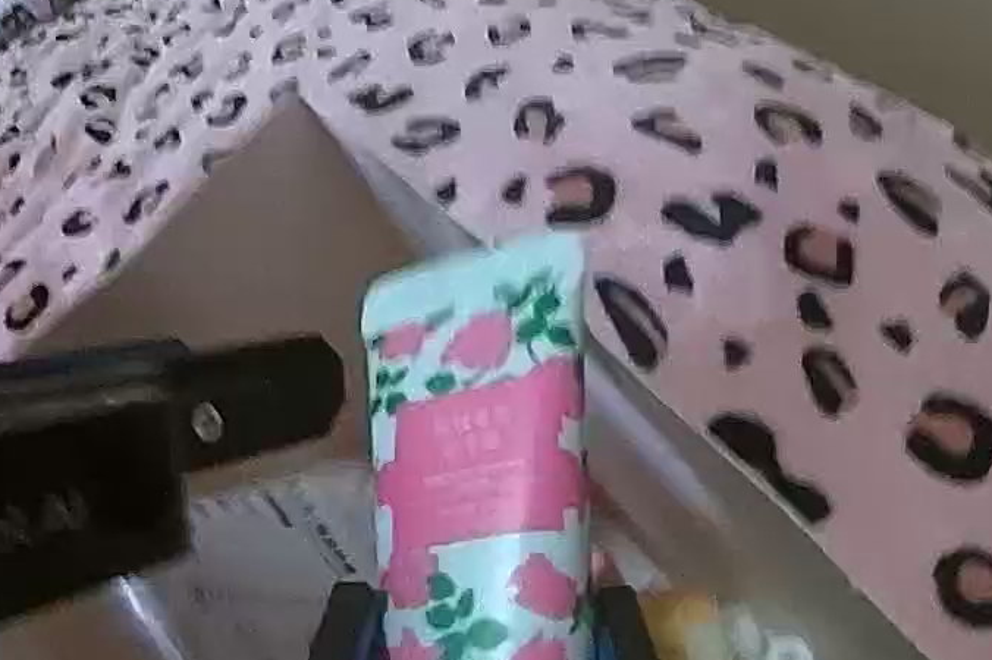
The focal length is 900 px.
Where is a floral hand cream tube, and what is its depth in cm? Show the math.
Position in the image: (489, 544)
Opposite edges: (384, 617), (590, 613)
Span in pixels = sqrt((590 - 384)^2 + (617 - 613)^2) = 206 px
Real span ≈ 2.6 cm
Distance = focal length * real span / span in pixels = 900 * 2.6 / 206 = 11.4 cm
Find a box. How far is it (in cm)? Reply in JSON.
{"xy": [261, 222], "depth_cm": 19.2}
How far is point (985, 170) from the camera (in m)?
0.374
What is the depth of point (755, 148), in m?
0.374
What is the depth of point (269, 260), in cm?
19.6
